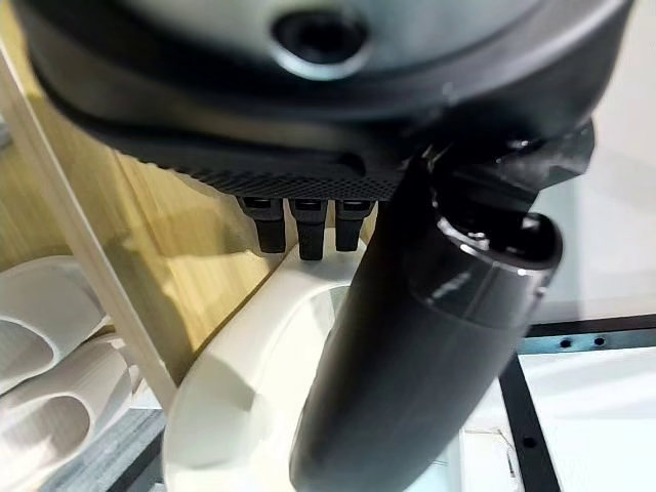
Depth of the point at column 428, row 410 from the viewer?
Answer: roughly 0.063 metres
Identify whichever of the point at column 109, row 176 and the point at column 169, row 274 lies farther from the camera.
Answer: the point at column 169, row 274
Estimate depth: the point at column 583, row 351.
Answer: roughly 0.368 metres
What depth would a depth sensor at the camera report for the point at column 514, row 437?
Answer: roughly 0.231 metres
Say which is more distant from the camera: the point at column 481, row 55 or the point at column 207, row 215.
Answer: the point at column 207, row 215
